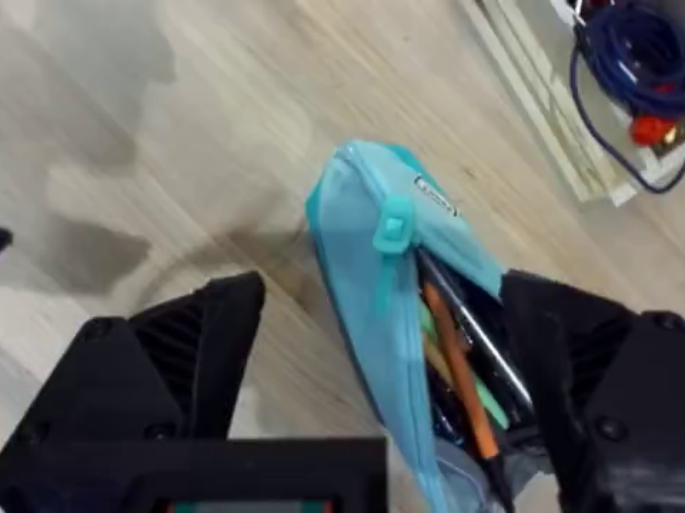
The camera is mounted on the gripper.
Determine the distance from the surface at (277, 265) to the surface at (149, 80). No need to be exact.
139 mm
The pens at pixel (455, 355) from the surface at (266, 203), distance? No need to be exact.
152 mm
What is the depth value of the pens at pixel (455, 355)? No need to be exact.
313 mm
